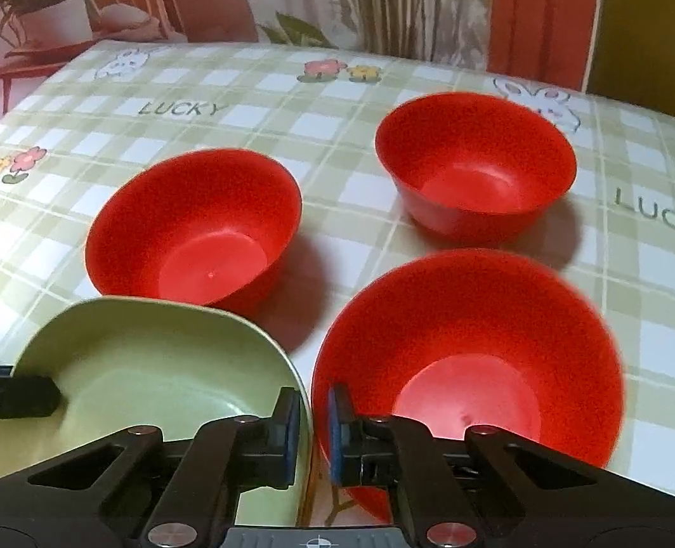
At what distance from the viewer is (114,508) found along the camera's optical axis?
6.1 cm

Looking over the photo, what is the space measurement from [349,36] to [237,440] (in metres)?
0.539

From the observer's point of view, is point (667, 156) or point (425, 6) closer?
point (667, 156)

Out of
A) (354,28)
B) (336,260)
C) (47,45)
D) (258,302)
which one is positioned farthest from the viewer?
(47,45)

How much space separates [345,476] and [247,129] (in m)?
0.342

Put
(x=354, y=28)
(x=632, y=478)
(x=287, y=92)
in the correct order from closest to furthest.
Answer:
(x=632, y=478) < (x=287, y=92) < (x=354, y=28)

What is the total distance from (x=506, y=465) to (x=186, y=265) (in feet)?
0.819

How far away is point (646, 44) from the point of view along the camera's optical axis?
0.377 metres

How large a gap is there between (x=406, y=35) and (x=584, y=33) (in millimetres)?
201

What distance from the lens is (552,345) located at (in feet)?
0.659

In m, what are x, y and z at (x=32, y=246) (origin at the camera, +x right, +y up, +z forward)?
(-0.241, 0.023, 0.318)

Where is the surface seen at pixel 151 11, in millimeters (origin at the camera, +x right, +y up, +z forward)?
(-260, 375, 558)

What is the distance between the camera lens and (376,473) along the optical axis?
0.298 ft

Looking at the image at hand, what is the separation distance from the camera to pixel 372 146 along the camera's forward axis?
1.161ft

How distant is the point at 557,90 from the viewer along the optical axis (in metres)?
0.410

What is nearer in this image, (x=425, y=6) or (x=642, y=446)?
(x=642, y=446)

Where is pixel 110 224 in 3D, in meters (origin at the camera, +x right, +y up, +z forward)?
(-0.134, 0.030, 0.255)

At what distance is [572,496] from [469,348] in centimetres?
16.7

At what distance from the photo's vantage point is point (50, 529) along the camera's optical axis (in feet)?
0.162

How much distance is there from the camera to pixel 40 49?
0.628 meters

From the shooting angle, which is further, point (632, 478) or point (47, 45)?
point (47, 45)

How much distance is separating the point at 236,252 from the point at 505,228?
160 millimetres

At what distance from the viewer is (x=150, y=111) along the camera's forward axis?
16.70 inches
